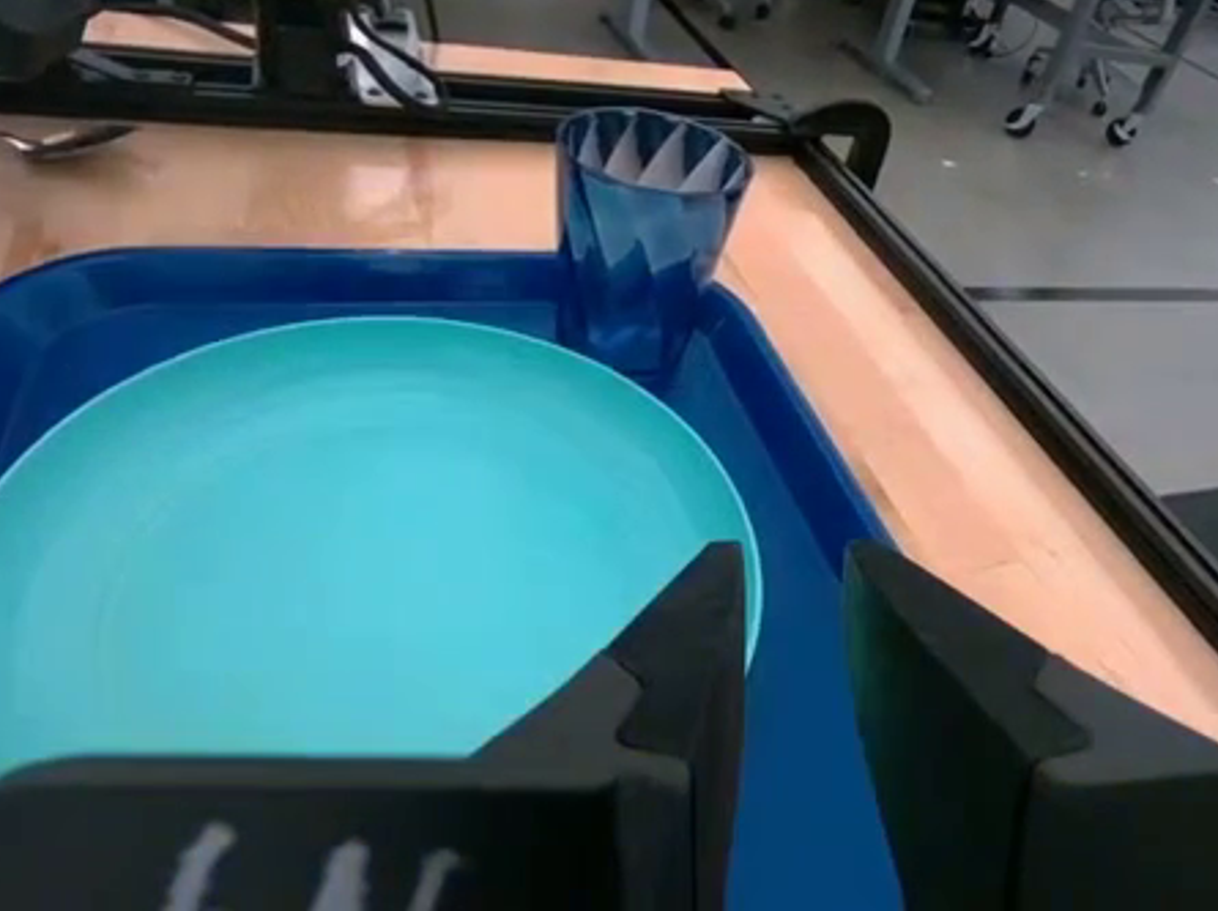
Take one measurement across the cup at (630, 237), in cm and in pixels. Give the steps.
True size ≈ 7.2 cm
Edges: (559, 210), (712, 269)
Size in pixels = sqrt((712 - 559)^2 + (269 - 210)^2) = 164 px
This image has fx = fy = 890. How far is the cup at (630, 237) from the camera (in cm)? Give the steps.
Distance from the camera = focal length * true size / size in pixels = 890 * 7.2 / 164 = 39.1 cm
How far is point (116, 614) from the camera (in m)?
0.275
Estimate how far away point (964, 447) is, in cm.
46.1
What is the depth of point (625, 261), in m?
0.390
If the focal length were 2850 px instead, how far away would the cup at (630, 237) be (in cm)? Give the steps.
Distance from the camera = focal length * true size / size in pixels = 2850 * 7.2 / 164 = 125.1 cm
